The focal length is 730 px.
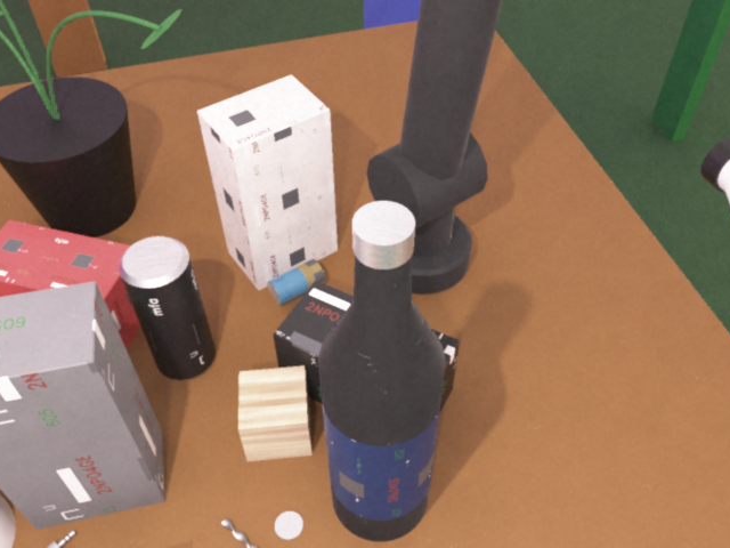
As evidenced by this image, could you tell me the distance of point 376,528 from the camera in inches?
20.93

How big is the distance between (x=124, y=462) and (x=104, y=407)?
0.073m

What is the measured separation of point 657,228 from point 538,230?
4.607ft

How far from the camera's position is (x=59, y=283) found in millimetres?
625

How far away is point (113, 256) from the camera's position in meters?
0.646

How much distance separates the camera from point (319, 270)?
70.1 cm

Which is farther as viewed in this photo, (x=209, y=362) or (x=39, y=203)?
(x=39, y=203)

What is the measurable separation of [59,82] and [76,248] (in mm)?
197

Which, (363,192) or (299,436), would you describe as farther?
(363,192)

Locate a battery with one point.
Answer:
(295, 282)

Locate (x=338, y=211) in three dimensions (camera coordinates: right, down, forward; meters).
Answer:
(-0.029, -0.067, 0.787)

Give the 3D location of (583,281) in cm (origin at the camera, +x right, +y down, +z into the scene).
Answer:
(21.6, 0.7, 71.9)

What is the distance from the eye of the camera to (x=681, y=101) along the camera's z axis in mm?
2171

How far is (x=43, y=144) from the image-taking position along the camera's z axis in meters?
0.677

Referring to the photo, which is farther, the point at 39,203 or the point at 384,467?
the point at 39,203

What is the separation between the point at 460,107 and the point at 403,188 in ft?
0.304

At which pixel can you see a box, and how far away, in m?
(46, 403), 0.449 m

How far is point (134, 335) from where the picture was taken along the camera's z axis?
0.678 metres

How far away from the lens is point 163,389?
642mm
